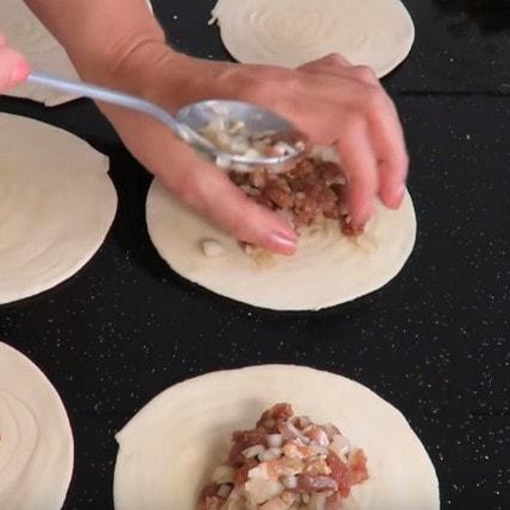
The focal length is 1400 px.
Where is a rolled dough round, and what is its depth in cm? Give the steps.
Position in the image: (282, 276)
Endpoints: (156, 247), (401, 264)
Span in pixels = √((401 − 156)² + (264 − 247)²) = 246 px
Actual span ≈ 12.0 cm
Depth = focal length × actual span ÷ span in pixels = 1400 × 12.0 ÷ 246 = 68.3 cm
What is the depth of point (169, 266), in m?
0.690
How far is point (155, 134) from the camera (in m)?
0.670
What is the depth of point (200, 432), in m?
0.636
